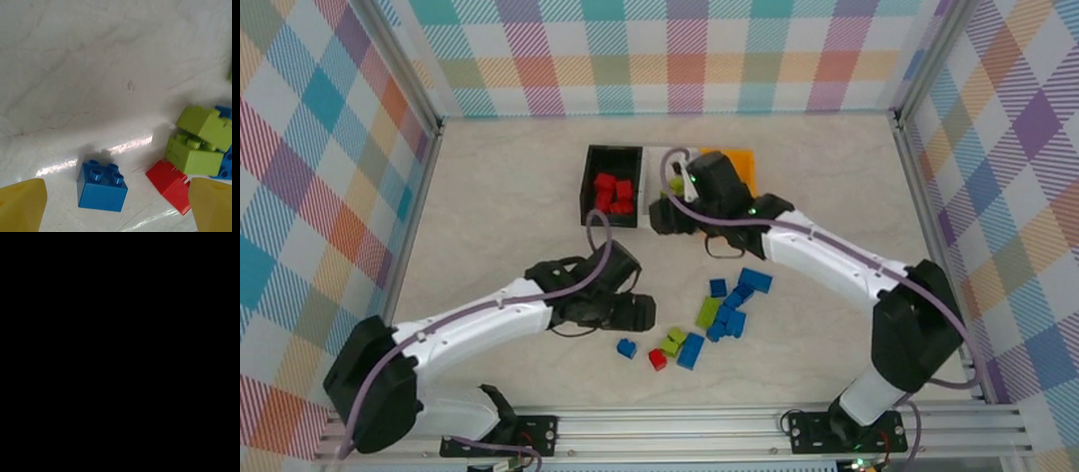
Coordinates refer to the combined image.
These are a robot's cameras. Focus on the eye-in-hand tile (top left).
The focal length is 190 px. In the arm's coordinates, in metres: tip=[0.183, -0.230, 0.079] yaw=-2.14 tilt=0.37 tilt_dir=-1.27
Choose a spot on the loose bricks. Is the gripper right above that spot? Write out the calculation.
Loose bricks: pixel (101, 185)
Where the gripper would land: (97, 146)
Error right in the image ≈ -0.002 m
Error up in the image ≈ -0.018 m
Image right, in the arm's axes = (cos(yaw), sin(yaw)) = (cos(-2.14), sin(-2.14)) = (-0.539, -0.842)
Image up, in the arm's axes = (-sin(yaw), cos(yaw)) = (0.842, -0.539)
Move = error right × image right + error up × image up = -0.002 × (-0.539, -0.842) + (-0.018) × (0.842, -0.539) = (-0.014, 0.011) m
New position = tip + move = (0.183, -0.230) + (-0.014, 0.011) = (0.169, -0.219) m
Length of the move = √((-0.014)² + 0.011²) = 0.018 m
Lined up (within 0.02 m)? 0.018 < 0.02, so yes
